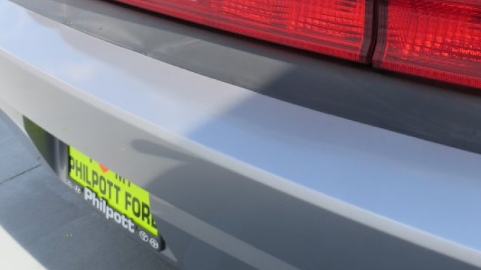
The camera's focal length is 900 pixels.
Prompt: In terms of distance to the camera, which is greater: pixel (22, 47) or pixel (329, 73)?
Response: Pixel (22, 47).

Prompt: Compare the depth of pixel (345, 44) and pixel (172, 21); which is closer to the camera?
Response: Pixel (345, 44).

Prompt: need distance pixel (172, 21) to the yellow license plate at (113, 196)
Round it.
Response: About 0.4 m.

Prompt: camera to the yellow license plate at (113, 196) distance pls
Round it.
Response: About 1.9 m.

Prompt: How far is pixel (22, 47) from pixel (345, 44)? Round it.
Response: About 0.8 m.

